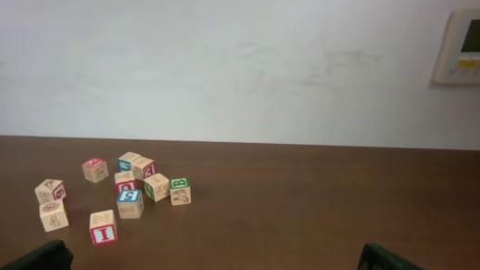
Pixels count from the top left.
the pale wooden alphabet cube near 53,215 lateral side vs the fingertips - Left.
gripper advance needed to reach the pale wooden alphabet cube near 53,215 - 26.2 cm.
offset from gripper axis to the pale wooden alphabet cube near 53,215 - 22.1 cm to the left, then 18.7 cm down.
